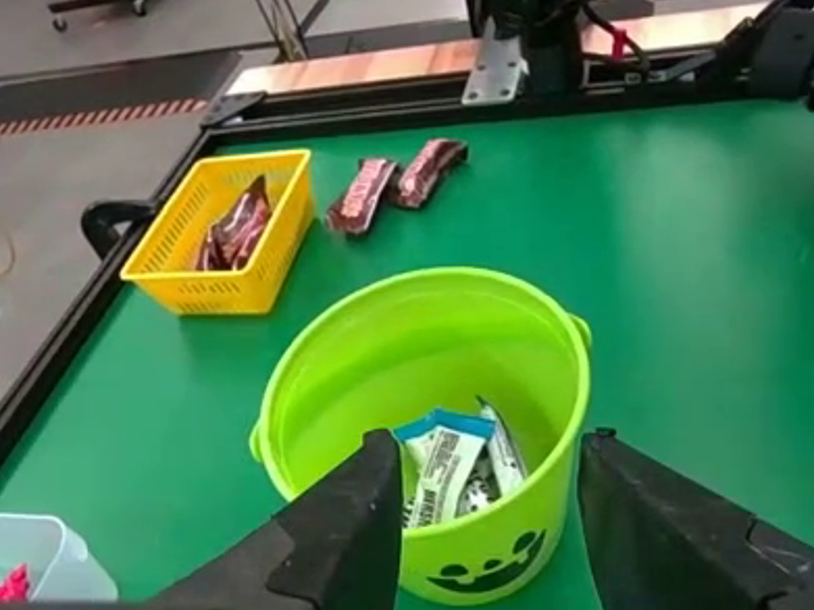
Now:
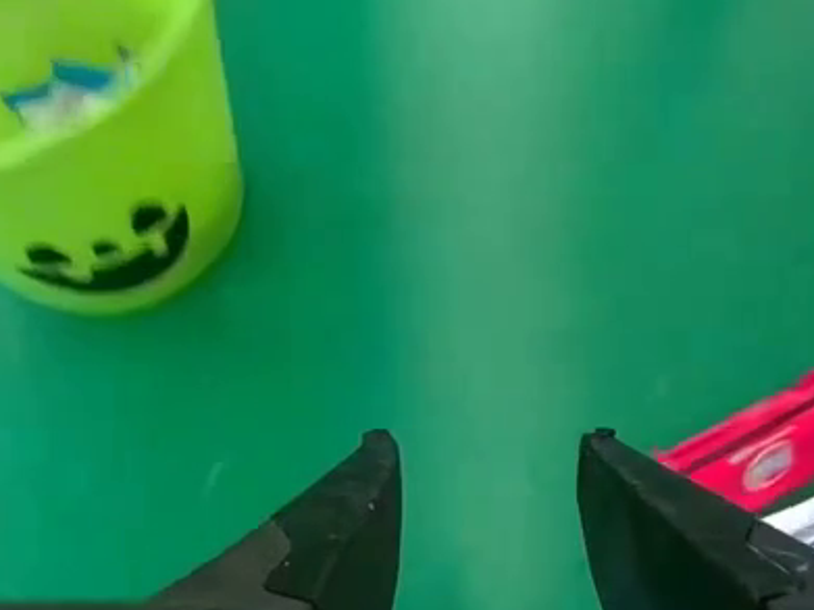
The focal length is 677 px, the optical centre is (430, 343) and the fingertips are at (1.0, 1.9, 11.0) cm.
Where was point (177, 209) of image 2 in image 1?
[541, 532]
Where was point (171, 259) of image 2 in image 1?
[526, 565]
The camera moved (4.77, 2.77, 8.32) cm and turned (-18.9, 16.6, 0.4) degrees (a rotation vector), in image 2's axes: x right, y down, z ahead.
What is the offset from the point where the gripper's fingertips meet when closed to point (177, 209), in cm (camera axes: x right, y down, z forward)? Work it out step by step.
In image 1: (541, 532)
Lens distortion: small
With the camera's turn undone = (541, 532) rotated by (18.9, -16.6, -0.4) degrees = (342, 302)
Shift in x = 342 - 177 = 165 px
Pixels from centre = 342 - 430 = -88 px
Depth = (focal length × move right - pixels from centre × move ahead) / shift = (677 × 4.77 - (-88) × 8.32) / 165 = (3229.29 - (-732.16)) / 165 = 3961.45 / 165 = 24.0 cm
Right of the camera = (x - centre x) × depth / focal length = (177 - 430) × 24.0 / 677 = -9.0 cm
Down from the camera = (y - centre y) × depth / focal length = (209 - 343) × 24.0 / 677 = -4.8 cm
From the fingertips = (right, down, depth) - fingertips = (-9.0, -4.8, 24.0) - (1.0, 1.9, 11.0) = (-10.0, -6.7, 13.0) cm
Would closing now pinch that exact spot? no
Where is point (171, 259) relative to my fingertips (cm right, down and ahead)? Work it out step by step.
In image 1: (526, 565)
Lens distortion: small
With the camera's turn undone = (526, 565) rotated by (18.9, -16.6, -0.4) degrees = (328, 333)
Shift in x = 328 - 171 = 157 px
Pixels from centre = 328 - 430 = -102 px
Depth = (focal length × move right - pixels from centre × move ahead) / shift = (677 × 4.77 - (-102) × 8.32) / 157 = (3229.29 - (-848.64)) / 157 = 4077.93 / 157 = 26.0 cm
Right of the camera = (x - centre x) × depth / focal length = (171 - 430) × 26.0 / 677 = -9.9 cm
Down from the camera = (y - centre y) × depth / focal length = (259 - 343) × 26.0 / 677 = -3.2 cm
From the fingertips = (right, down, depth) - fingertips = (-9.9, -3.2, 26.0) - (1.0, 1.9, 11.0) = (-10.9, -5.1, 15.0) cm
Would closing now pinch that exact spot? no
